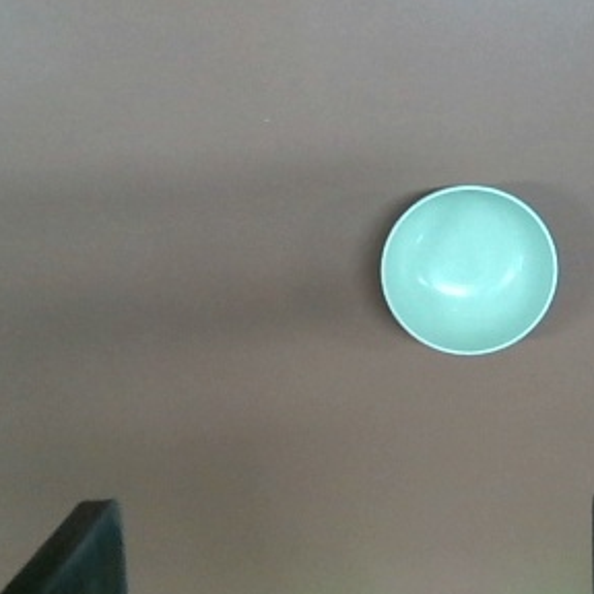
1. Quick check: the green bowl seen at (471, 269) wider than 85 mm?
Yes.
